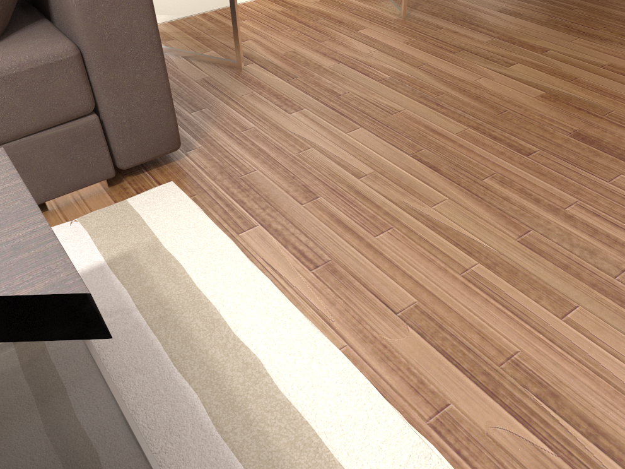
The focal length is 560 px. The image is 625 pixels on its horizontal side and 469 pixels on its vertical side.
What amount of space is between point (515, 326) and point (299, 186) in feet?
2.95

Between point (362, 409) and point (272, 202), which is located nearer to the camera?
point (362, 409)

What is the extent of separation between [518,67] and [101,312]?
2.26m

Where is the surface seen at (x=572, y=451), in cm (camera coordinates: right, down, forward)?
(58, 48, 124)

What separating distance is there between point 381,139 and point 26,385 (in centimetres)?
161

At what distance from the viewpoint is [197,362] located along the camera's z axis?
1.44 metres

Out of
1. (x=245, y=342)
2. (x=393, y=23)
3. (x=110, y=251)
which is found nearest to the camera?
(x=245, y=342)

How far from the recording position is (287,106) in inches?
99.1

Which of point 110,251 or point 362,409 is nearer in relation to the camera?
point 362,409

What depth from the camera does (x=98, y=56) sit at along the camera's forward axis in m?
1.77

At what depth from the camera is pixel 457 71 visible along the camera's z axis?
275cm

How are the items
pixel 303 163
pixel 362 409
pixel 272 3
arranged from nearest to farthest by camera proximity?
pixel 362 409
pixel 303 163
pixel 272 3

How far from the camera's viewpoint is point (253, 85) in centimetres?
269

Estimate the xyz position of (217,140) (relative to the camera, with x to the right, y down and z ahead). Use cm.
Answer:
(-39, -39, 230)

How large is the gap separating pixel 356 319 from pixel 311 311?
0.13 m

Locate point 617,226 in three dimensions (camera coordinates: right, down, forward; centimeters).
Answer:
(99, -2, 182)

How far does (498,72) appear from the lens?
107 inches

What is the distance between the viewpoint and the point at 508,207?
1911 mm

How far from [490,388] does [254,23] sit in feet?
8.77

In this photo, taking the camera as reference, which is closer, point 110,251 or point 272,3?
point 110,251

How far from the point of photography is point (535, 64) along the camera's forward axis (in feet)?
9.17

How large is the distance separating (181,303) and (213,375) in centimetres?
27

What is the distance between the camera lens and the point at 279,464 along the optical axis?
4.02 ft
